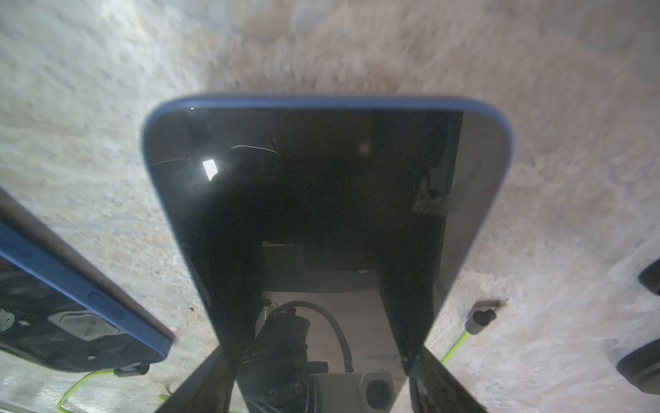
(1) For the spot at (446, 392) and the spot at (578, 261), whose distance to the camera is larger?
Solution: the spot at (578, 261)
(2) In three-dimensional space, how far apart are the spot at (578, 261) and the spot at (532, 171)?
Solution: 6.1 cm
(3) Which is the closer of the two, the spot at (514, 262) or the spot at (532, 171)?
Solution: the spot at (532, 171)
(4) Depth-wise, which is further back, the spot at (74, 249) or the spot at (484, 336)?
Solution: the spot at (484, 336)
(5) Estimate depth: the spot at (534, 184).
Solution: 7.3 cm
